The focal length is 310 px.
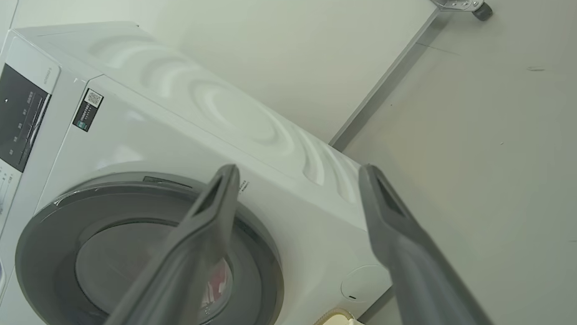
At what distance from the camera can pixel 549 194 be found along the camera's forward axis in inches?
19.45

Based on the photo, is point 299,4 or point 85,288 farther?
point 299,4

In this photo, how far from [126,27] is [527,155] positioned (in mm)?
855

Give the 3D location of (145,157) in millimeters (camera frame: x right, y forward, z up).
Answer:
(-210, 450, 7)

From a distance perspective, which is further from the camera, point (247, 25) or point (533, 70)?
point (247, 25)

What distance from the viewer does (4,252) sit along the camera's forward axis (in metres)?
0.515

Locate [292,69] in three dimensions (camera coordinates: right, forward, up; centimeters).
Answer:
(1.0, 96.4, 29.5)

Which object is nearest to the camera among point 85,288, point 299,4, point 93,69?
point 93,69

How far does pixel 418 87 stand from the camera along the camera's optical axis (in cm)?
94.9

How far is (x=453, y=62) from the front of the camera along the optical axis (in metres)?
0.862

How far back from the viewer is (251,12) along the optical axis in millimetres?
864

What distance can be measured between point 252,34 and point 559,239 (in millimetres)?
833

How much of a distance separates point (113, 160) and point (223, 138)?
0.538ft

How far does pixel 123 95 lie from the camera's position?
42.1cm

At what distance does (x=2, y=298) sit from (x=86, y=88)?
0.464m

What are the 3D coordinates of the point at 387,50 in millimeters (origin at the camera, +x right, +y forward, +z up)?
(319, 982, 361)

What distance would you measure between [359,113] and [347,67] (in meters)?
0.205

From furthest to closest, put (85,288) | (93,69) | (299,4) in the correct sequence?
(299,4) > (85,288) > (93,69)

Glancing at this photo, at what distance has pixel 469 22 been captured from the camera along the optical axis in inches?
34.66

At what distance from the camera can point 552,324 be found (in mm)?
411

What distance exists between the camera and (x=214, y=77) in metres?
0.744

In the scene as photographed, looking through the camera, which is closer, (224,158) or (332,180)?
(224,158)

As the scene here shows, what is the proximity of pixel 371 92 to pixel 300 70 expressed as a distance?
263mm
